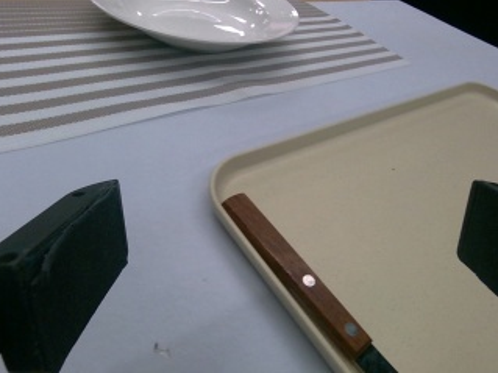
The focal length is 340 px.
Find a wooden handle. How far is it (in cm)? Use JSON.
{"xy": [323, 308], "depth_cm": 15.1}
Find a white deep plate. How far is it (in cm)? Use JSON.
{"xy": [206, 25], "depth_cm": 36.8}
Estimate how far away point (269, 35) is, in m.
0.326
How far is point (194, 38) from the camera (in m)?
0.282
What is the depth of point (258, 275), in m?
0.171
